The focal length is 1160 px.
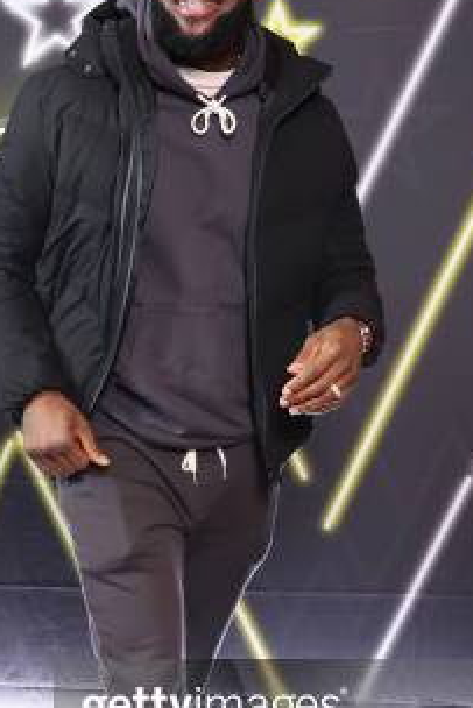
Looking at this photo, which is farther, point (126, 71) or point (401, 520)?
point (401, 520)

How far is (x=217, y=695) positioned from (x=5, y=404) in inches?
58.3

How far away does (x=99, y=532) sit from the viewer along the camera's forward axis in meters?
1.64

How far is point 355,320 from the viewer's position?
1.79 m

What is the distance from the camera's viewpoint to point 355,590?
9.31 feet

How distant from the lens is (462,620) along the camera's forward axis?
2.82 meters

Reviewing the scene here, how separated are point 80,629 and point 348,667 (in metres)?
0.68

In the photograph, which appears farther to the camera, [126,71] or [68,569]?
[68,569]

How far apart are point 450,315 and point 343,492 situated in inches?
19.5

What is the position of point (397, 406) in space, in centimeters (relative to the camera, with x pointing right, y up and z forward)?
(39, -13, 284)

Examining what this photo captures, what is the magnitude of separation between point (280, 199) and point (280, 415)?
0.32m

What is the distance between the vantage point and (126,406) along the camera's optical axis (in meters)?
1.70

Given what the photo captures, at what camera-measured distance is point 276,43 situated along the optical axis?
1895mm

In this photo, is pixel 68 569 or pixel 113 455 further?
pixel 68 569

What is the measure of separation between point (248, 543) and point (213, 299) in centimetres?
40

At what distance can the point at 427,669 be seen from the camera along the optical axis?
111 inches

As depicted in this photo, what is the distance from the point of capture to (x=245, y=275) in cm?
172

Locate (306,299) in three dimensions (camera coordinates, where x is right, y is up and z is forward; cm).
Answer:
(11, 8, 182)

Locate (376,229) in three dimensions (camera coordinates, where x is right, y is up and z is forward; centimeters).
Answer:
(33, 29, 284)

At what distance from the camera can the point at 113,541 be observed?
5.35 ft

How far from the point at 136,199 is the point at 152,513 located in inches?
17.8
